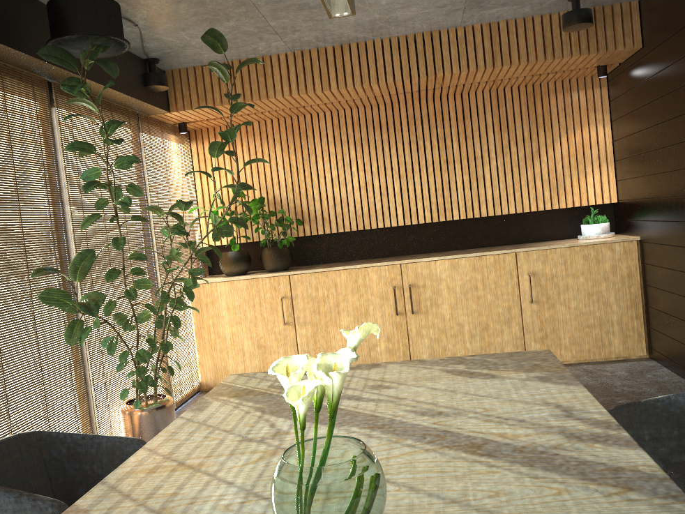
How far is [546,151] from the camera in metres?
7.19

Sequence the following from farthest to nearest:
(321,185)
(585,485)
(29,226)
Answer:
1. (321,185)
2. (29,226)
3. (585,485)

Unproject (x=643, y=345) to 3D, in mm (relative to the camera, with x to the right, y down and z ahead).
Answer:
(3128, 920, 6422)

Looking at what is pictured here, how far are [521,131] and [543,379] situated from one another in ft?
15.7

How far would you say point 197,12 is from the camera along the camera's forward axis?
481cm

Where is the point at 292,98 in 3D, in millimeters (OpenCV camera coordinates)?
(-510, -1619, 6319)

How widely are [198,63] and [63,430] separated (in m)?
3.68

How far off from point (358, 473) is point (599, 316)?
5.65 m

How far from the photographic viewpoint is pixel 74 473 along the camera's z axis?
291cm

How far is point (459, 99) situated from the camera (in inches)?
279

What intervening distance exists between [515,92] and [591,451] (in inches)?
226

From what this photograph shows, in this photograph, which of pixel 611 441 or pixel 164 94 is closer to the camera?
pixel 611 441

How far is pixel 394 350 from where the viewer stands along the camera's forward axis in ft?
22.2

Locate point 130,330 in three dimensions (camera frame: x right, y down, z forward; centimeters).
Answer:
(-174, 61, 508)

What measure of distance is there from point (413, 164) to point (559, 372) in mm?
4598

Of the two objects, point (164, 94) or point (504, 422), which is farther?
point (164, 94)

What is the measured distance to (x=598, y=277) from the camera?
6436 millimetres

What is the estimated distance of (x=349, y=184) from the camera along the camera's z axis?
7.31 m

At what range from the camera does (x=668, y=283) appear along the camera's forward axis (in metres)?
5.72

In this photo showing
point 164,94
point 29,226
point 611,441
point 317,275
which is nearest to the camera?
point 611,441

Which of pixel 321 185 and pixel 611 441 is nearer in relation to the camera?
pixel 611 441

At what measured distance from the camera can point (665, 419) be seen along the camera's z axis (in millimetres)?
2571

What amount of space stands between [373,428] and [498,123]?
212 inches
